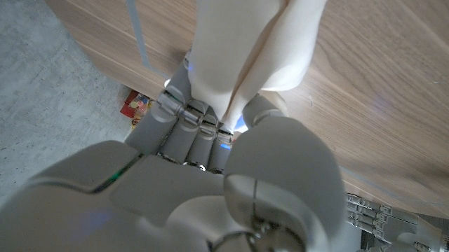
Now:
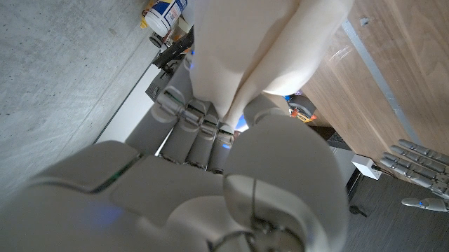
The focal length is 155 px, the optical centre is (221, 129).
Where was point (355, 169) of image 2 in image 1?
hidden
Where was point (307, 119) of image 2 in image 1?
hidden
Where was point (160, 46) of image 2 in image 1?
hidden
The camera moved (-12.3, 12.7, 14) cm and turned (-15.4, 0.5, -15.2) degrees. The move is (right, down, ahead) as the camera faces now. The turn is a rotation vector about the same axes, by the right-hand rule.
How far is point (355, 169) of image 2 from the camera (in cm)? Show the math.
Match in image 1: hidden, so can't triangulate
Estimated depth ≈ 194.8 cm
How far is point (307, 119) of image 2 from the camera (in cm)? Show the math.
Match in image 1: hidden, so can't triangulate
Estimated depth ≈ 89.4 cm
